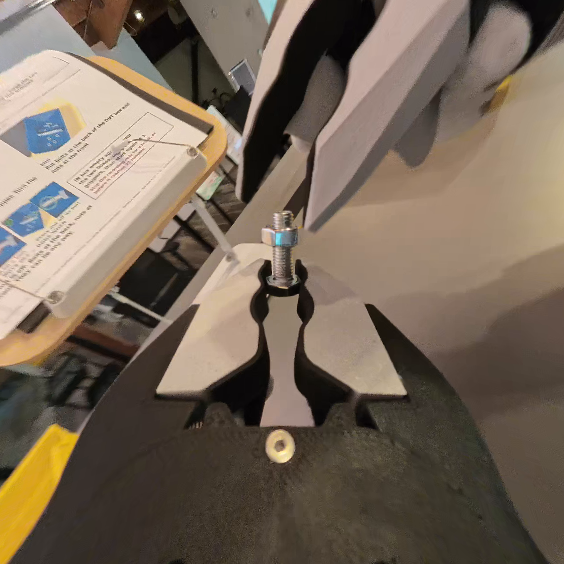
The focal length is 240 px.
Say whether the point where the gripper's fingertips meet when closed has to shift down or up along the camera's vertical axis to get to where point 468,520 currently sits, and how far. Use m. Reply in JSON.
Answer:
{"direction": "down", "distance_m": 0.051}

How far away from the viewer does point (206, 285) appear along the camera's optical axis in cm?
43.2

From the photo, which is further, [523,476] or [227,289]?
[523,476]

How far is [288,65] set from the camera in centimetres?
9.3

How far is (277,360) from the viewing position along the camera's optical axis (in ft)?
0.856

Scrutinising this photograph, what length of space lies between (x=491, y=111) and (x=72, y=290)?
50.6 cm

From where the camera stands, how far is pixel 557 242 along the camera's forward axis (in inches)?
7.18

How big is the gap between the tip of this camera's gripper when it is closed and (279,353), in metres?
0.152

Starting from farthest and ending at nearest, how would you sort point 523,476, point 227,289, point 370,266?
point 370,266, point 523,476, point 227,289

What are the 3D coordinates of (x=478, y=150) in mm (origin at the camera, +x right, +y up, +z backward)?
(228, 153, -275)

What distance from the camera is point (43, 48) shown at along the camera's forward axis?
2.970m

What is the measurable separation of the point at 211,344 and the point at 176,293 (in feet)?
6.269

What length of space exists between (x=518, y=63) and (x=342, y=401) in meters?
0.115

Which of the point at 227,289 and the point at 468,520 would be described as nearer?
the point at 468,520

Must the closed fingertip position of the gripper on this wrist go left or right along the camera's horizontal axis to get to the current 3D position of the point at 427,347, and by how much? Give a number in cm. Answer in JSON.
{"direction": "right", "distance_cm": 11.7}

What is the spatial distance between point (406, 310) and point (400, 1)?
0.658ft

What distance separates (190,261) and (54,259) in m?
3.344

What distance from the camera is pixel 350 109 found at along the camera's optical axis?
0.066 metres

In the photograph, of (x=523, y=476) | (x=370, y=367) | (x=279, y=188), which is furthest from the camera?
(x=279, y=188)

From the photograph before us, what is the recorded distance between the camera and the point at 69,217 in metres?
0.238

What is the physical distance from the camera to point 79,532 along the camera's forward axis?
3.9 cm

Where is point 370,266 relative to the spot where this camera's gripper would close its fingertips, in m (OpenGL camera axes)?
(0.099, 0.007, -0.122)

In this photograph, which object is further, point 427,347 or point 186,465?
point 427,347

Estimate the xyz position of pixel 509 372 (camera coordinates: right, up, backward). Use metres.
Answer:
(0.150, -0.060, -0.157)

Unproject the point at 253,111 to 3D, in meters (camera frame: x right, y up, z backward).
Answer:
(-0.012, 0.071, -0.098)

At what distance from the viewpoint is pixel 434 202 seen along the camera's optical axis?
0.875 feet

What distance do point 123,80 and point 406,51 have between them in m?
0.382
